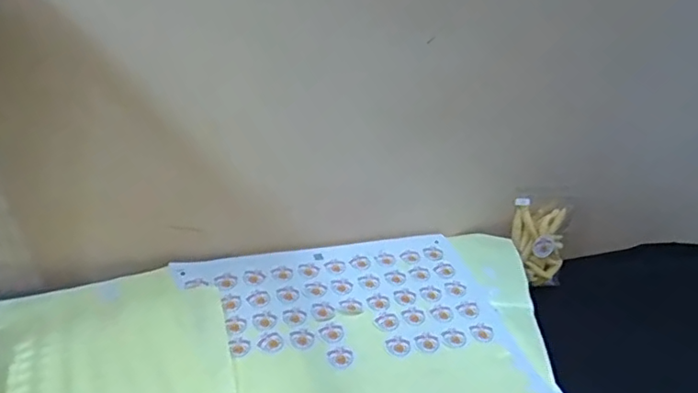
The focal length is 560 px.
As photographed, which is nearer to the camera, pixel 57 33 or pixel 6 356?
pixel 57 33

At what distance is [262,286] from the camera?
588 mm

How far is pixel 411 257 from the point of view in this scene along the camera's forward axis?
2.133 feet

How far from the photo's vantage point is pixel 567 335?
33.89 inches

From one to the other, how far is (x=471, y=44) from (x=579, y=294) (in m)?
0.553

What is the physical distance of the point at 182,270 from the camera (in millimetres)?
596

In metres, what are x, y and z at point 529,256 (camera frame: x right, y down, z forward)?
(0.235, 0.078, 0.725)

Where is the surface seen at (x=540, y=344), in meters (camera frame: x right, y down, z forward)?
(0.191, 0.148, 0.557)

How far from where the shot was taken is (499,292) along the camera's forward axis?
616 mm

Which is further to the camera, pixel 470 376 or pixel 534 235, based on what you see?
pixel 534 235

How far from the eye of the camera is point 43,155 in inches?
19.39

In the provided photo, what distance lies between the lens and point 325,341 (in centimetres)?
54.0

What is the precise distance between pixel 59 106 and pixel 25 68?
0.038 m

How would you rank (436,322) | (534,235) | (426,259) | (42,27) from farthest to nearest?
(534,235)
(426,259)
(436,322)
(42,27)

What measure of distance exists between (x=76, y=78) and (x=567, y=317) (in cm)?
73.5

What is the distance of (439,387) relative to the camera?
0.505 metres

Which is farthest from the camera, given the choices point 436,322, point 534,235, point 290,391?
point 534,235

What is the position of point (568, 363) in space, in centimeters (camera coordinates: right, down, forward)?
(34.3, 26.1, 87.3)

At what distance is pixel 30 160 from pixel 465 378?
1.437 ft

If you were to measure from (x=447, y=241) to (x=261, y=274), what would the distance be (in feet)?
0.760

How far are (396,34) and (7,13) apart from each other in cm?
30.2

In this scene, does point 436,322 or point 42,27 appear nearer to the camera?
point 42,27

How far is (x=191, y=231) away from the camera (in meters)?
0.601
